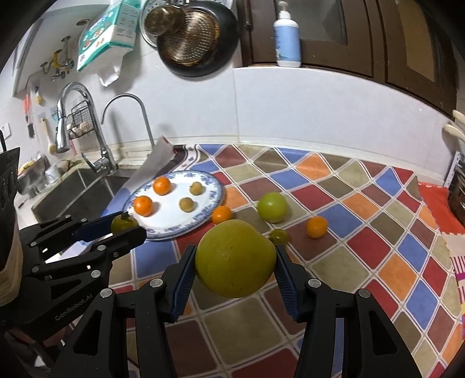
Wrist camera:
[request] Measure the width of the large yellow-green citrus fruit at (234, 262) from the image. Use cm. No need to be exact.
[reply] 5 centimeters
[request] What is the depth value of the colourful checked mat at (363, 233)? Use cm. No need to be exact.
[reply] 25 centimeters
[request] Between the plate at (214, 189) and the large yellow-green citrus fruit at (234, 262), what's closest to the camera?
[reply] the large yellow-green citrus fruit
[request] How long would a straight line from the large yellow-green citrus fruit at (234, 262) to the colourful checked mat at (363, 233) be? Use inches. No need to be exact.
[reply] 11 inches
